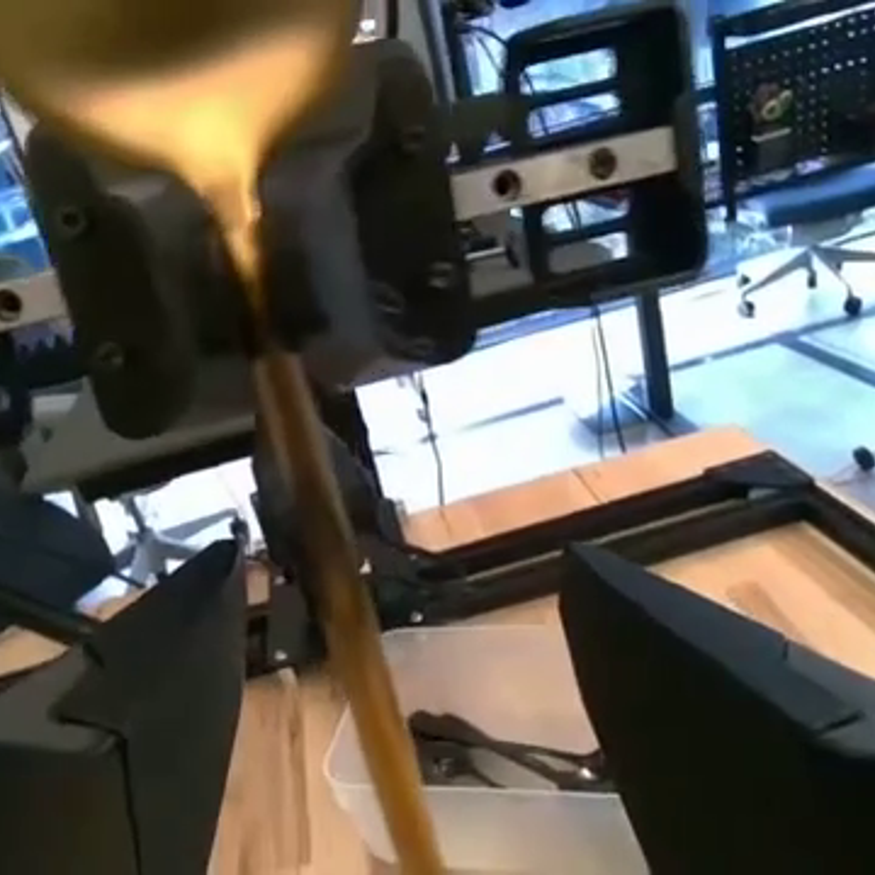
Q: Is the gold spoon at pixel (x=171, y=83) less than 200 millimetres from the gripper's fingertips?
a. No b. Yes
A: b.
